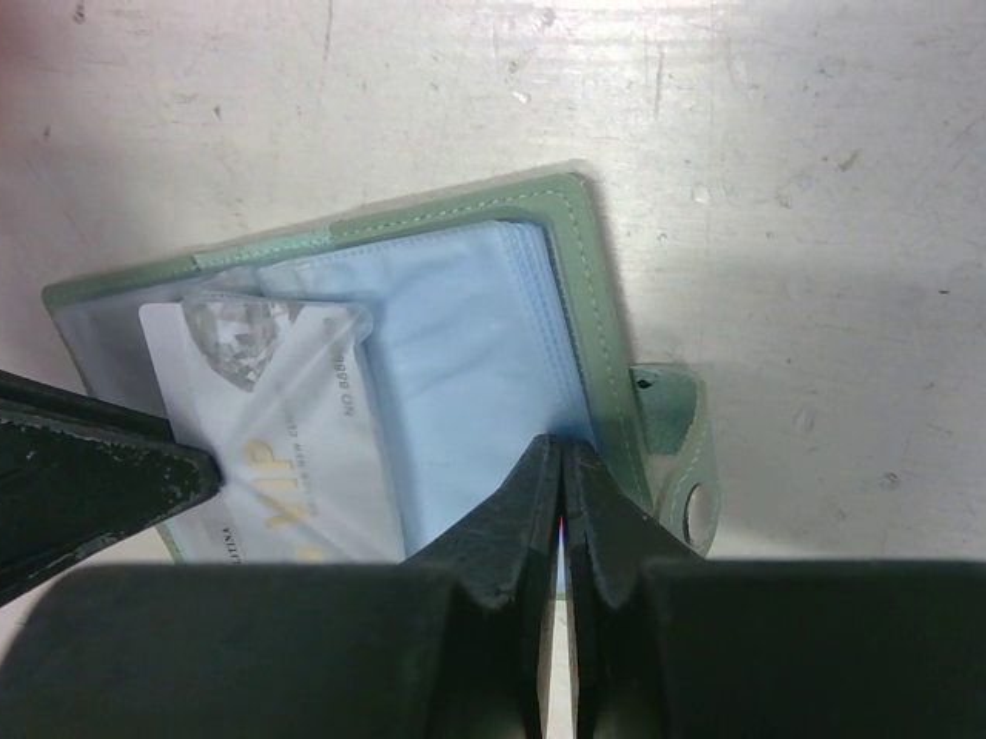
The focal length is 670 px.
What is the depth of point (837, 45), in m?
0.109
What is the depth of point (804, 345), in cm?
13.0
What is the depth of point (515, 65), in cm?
12.5
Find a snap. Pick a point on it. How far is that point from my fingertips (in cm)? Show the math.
Where the fingertips would meet: at (562, 450), depth: about 14.9 cm
Snap: at (683, 462), depth: about 14.5 cm
Ahead = object depth - fingertip depth = 14.5 - 14.9 = -0.4 cm
Right of the fingertips: about 2.6 cm
Down from the fingertips: about 0.2 cm
Total distance = sqrt(ahead^2 + right^2 + down^2) = sqrt((-0.4)^2 + 2.6^2 + 0.2^2) = 2.6 cm
